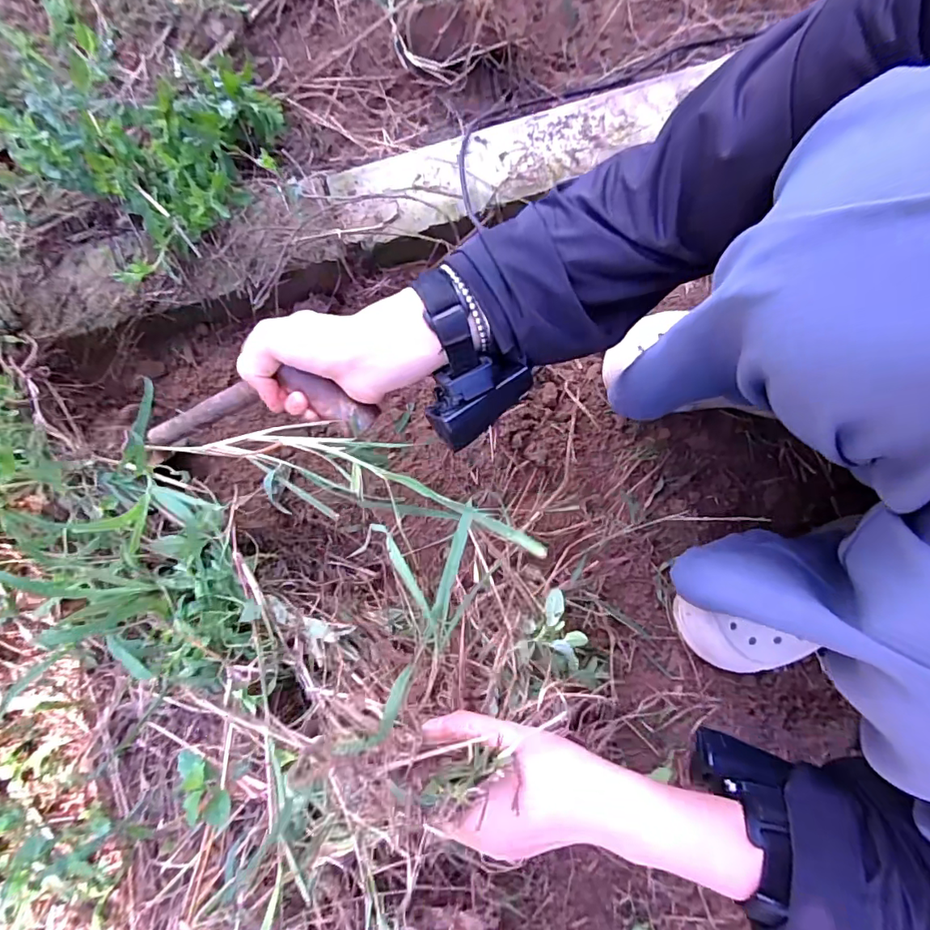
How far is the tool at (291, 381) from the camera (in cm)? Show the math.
Opposite edges: (148, 432), (378, 416)
Actual size across the line of sight ≈ 17.3 cm
Size in the image = √((378 − 148)² + (432 − 416)²) = 231 px
Focal length ≈ 510 px
Depth = focal length × actual size ÷ size in the image = 510 × 17.3 ÷ 231 = 38.2 cm
